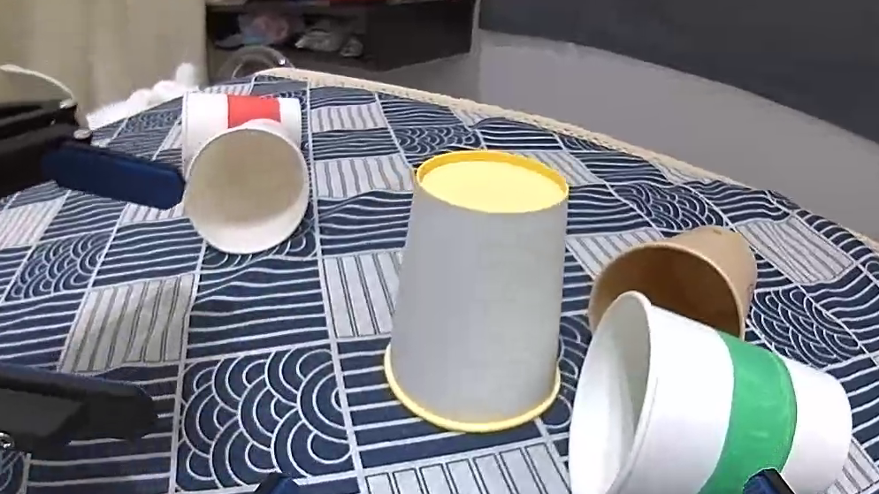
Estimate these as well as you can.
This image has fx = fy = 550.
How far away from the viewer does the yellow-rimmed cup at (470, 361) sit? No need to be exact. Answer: 194 mm
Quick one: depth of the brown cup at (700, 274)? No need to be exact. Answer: 219 mm
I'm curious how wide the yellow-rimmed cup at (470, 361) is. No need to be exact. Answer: 58 mm
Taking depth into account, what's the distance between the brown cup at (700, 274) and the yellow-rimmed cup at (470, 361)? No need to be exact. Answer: 103 mm
